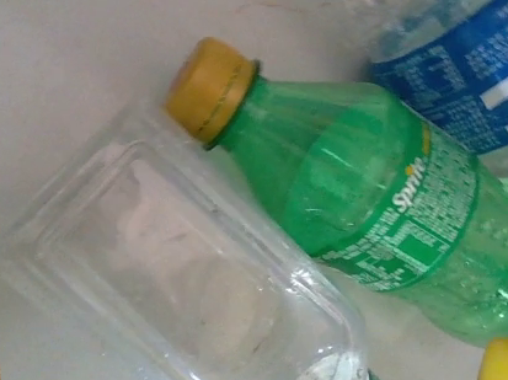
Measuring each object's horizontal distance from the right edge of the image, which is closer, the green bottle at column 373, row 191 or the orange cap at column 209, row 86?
the green bottle
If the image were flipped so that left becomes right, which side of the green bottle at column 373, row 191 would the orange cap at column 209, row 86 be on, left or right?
right
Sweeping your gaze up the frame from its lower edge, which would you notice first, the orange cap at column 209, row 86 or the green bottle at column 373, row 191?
the green bottle
